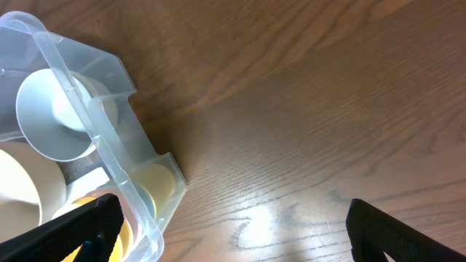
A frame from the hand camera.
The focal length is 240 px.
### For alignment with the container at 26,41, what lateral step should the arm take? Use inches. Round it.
9 in to the left

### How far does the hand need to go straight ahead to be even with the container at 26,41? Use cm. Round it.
20 cm

